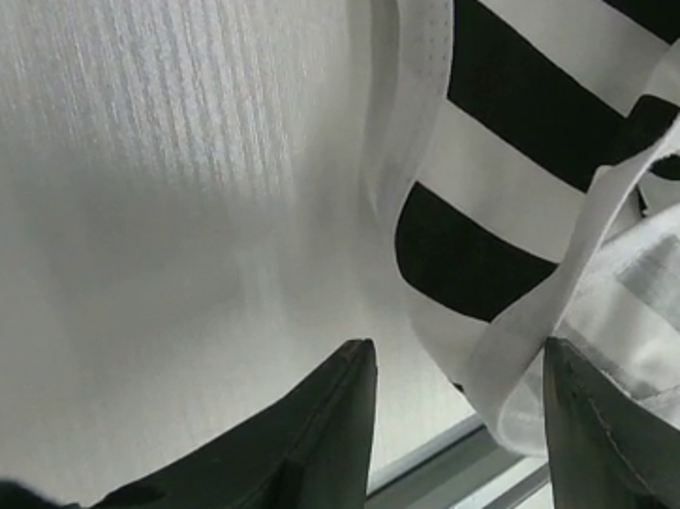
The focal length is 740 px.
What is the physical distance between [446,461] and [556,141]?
0.360 ft

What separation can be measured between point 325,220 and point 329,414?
76 millimetres

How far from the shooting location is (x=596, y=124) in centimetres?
16.1

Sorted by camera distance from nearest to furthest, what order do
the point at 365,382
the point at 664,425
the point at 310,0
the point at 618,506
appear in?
1. the point at 618,506
2. the point at 664,425
3. the point at 365,382
4. the point at 310,0

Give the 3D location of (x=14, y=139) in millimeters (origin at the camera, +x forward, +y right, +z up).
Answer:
(128, -53, 19)

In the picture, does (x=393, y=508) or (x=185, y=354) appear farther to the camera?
(x=393, y=508)

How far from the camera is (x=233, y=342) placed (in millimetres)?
165

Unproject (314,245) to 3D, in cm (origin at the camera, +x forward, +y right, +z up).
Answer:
(16.9, -0.5, 0.2)

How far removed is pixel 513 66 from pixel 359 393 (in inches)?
3.16

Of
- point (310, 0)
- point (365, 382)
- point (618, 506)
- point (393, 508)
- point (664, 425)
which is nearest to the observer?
point (618, 506)

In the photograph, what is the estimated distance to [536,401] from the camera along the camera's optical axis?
0.516 feet

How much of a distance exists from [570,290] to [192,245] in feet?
0.25

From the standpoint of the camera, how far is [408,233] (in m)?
0.17

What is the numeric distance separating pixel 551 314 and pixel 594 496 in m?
0.06

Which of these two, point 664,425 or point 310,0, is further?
point 310,0

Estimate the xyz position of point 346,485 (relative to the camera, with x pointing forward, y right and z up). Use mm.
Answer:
(109, 1, -34)

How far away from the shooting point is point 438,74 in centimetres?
15.6

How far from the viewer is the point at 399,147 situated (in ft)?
0.56

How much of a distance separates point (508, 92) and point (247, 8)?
2.26 inches

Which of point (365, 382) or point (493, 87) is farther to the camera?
point (493, 87)

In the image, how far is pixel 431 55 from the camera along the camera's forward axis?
15.5 cm

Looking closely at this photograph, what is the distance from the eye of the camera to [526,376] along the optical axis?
0.495ft

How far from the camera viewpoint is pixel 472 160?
0.542 feet
